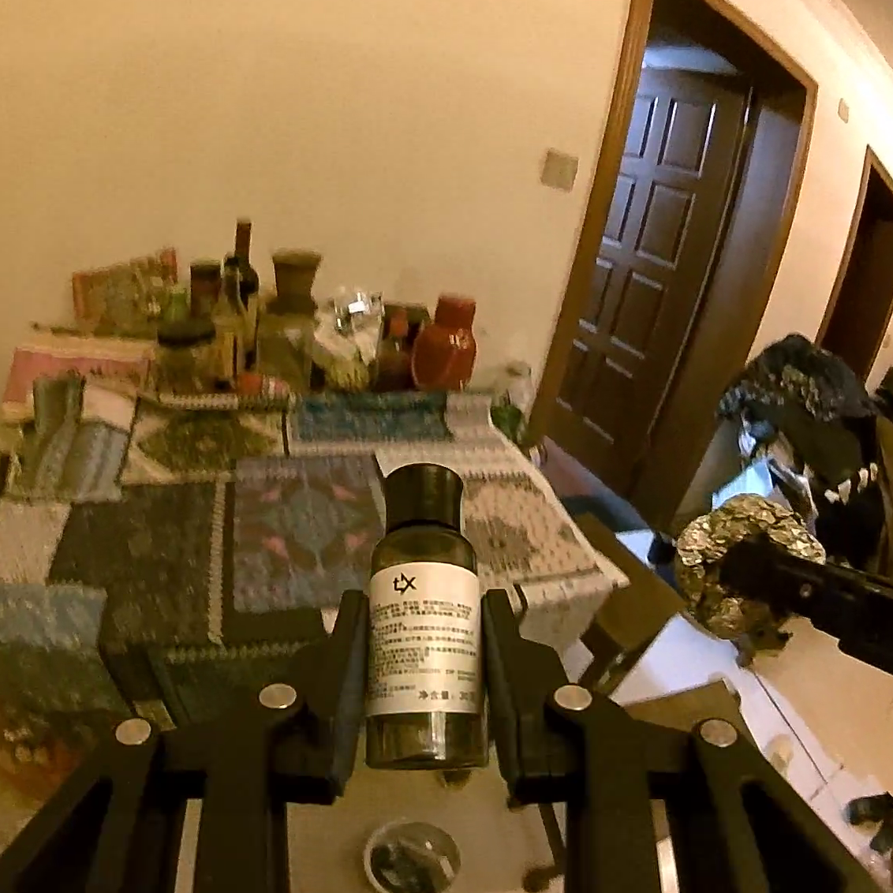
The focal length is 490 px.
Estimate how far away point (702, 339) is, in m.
1.59
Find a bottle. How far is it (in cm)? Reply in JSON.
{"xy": [424, 707], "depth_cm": 9.2}
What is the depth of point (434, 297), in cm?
106.0
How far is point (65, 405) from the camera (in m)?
0.55
